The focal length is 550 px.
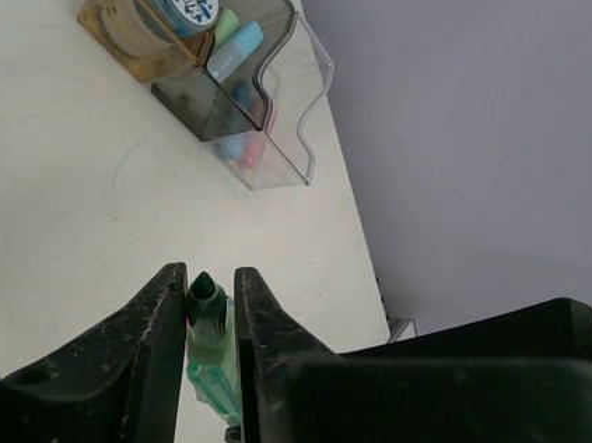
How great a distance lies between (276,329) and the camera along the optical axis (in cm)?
9.7

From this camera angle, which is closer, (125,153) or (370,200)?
(125,153)

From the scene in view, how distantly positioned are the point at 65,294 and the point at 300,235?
0.312 meters

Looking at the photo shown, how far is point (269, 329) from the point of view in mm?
97

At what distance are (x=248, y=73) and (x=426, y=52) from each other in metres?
0.293

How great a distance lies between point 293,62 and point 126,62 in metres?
0.228

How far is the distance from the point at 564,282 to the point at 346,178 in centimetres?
29.9

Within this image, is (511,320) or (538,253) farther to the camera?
(538,253)

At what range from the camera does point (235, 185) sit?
0.528 m

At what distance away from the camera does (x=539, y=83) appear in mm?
665

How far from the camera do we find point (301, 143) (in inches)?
21.69

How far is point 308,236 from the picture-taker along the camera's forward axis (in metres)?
0.633

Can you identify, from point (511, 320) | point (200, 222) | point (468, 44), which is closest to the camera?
point (511, 320)

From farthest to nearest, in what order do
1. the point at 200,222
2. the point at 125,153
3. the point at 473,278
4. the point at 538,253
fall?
the point at 473,278 > the point at 538,253 > the point at 200,222 > the point at 125,153

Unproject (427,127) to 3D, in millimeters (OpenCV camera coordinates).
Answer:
(168, -122, 734)

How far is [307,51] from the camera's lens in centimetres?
58.5

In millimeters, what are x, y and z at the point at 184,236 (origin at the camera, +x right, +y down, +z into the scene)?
(-95, 13, 457)

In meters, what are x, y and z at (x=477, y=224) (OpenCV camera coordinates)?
(0.234, 0.003, 0.747)

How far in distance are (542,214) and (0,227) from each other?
620mm

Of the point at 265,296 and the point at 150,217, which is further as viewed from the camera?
the point at 150,217

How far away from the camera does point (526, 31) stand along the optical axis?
0.653 m

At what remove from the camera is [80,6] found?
15.38 inches

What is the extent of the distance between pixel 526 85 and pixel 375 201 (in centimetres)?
23.9
